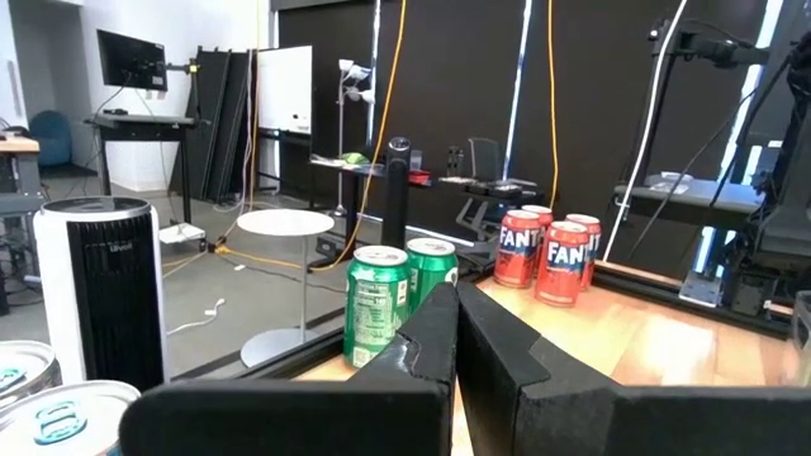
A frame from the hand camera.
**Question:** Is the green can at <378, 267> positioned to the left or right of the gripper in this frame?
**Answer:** Left.

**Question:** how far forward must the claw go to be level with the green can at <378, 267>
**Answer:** 26.4 centimeters.

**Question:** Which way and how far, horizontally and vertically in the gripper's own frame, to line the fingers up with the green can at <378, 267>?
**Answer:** 4.1 centimeters left, 11.2 centimeters down.

